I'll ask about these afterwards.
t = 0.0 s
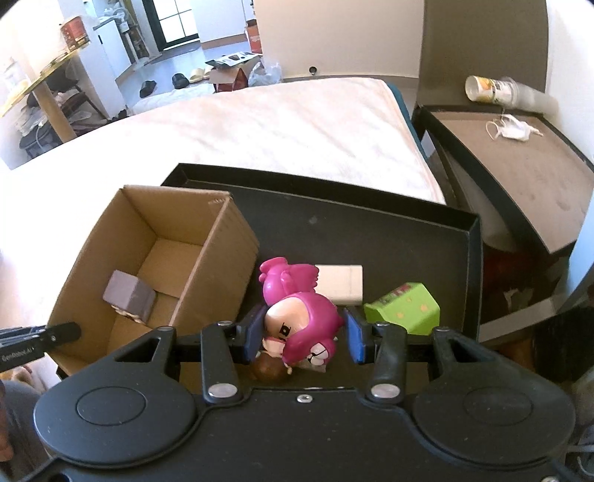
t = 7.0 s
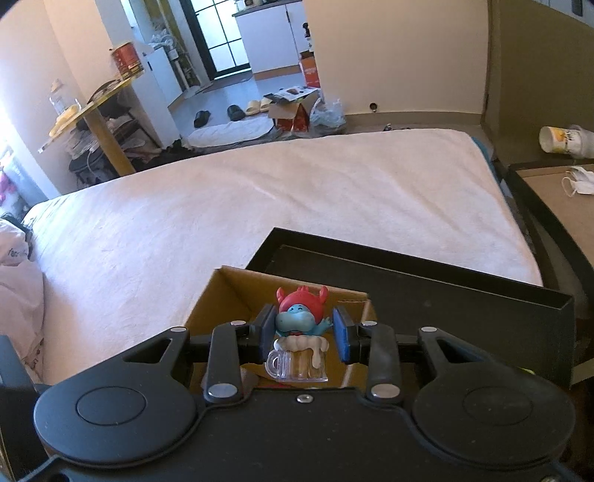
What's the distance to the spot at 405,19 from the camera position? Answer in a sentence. The camera depth at the spot at 405,19 is 36.0 in.
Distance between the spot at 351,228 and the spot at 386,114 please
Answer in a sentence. A string stretched from the spot at 351,228 to the spot at 386,114 would measure 48.4 in.
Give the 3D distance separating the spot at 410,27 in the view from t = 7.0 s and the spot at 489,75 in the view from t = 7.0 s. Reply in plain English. Straight-line distance, the spot at 410,27 in the view from t = 7.0 s to the spot at 489,75 in the view from t = 7.0 s: 19.7 in.
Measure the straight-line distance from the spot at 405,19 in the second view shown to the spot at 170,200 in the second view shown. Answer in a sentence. The distance from the spot at 405,19 in the second view shown to the spot at 170,200 in the second view shown is 51.2 in.
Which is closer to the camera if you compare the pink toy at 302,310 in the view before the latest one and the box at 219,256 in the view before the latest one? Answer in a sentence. Of the pink toy at 302,310 in the view before the latest one and the box at 219,256 in the view before the latest one, nearest the camera position is the pink toy.
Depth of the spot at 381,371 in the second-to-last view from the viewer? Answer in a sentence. The spot at 381,371 in the second-to-last view sits 2.5 in from the camera.
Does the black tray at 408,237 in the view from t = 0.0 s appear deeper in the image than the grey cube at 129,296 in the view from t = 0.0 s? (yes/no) yes
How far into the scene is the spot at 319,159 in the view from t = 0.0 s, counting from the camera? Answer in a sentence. The camera depth at the spot at 319,159 in the view from t = 0.0 s is 15.1 in.
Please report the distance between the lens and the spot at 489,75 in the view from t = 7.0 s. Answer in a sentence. From the lens, the spot at 489,75 in the view from t = 7.0 s is about 39.9 in away.
